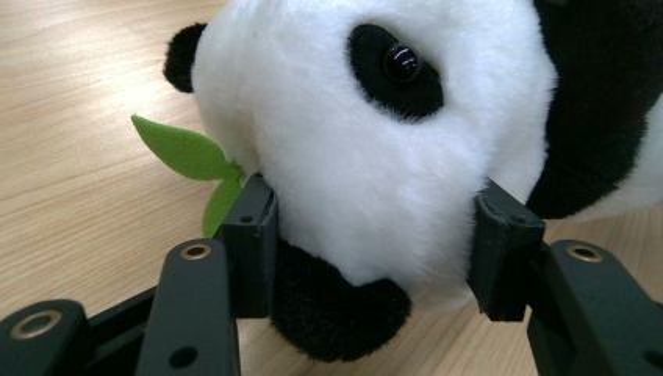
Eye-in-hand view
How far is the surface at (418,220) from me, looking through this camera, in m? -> roughly 0.075 meters
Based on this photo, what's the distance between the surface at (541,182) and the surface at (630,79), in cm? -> roughly 3.3 centimeters
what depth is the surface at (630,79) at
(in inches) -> roughly 3.4 inches
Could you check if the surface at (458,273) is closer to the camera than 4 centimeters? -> no
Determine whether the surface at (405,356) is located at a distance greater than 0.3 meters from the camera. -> no
